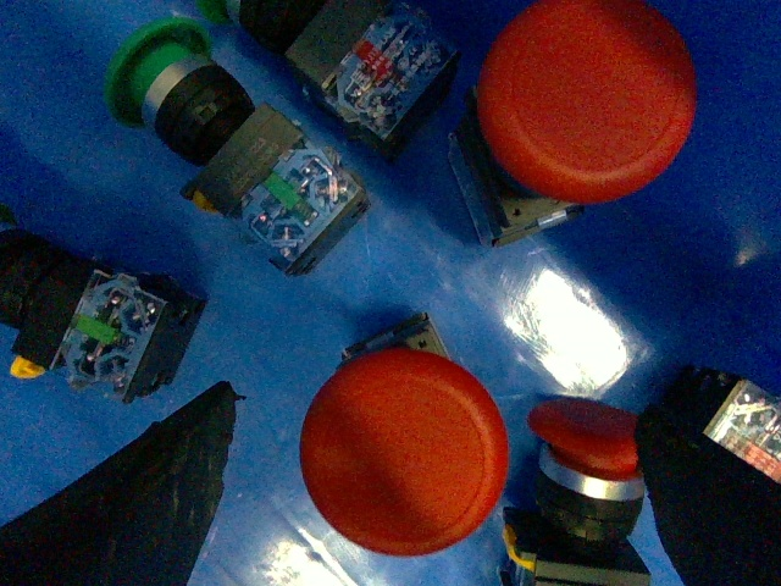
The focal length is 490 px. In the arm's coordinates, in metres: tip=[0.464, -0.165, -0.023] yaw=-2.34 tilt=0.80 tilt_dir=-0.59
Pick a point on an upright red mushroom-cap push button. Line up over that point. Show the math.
Upright red mushroom-cap push button: at (403, 448)
Spot straight below the gripper: (432, 402)
Gap right in the picture ≈ -0.004 m
Gap up in the picture ≈ -0.009 m
Picture right, in the arm's axes = (cos(yaw), sin(yaw)) = (cos(-2.34), sin(-2.34)) = (-0.696, -0.718)
Picture up, in the arm's axes = (-sin(yaw), cos(yaw)) = (0.718, -0.696)
Move = gap right × picture right + gap up × picture up = -0.004 × (-0.696, -0.718) + (-0.009) × (0.718, -0.696) = (-0.004, 0.009) m
Goal = tip + move = (0.464, -0.165) + (-0.004, 0.009) = (0.460, -0.156) m
Length of the move = √((-0.004)² + 0.009²) = 0.010 m
Lined up before the move (within 0.02 m)? 0.010 < 0.02, so yes
